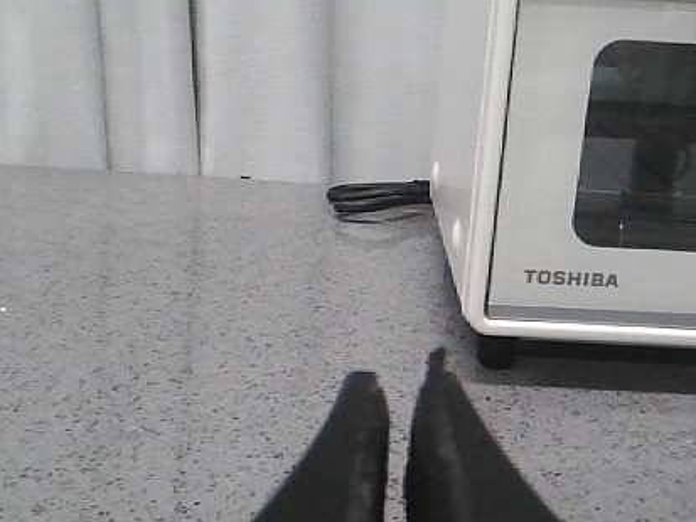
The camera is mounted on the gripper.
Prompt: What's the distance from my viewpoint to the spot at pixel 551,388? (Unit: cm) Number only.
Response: 36.7

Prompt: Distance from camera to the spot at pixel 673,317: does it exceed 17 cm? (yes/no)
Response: yes

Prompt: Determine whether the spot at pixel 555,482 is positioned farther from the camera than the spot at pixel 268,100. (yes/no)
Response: no

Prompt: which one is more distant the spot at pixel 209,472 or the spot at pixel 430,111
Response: spot at pixel 430,111

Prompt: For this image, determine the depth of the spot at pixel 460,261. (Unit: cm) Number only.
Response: 37.0

